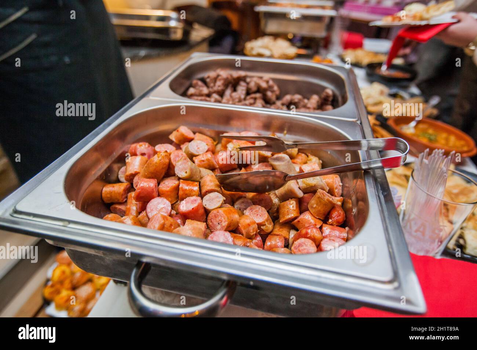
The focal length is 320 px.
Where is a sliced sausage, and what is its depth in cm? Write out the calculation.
Pixel: (223, 219)
Opposite edges: (207, 221), (239, 216)
Size in the image = sqrt((239 - 207)^2 + (221 - 216)^2) = 32 px
True size ≈ 3.6 cm
Distance = focal length * true size / size in the image = 320 * 3.6 / 32 = 36.0 cm
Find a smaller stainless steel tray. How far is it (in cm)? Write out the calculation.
Pixel: (279, 74)
Opposite edges: (168, 74), (357, 89)
Size in the image = sqrt((357 - 168)^2 + (89 - 74)^2) = 190 px
True size ≈ 36.6 cm
Distance = focal length * true size / size in the image = 320 * 36.6 / 190 = 61.6 cm
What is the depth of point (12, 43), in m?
0.556
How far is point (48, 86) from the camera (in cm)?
60.1
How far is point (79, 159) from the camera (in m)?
0.349
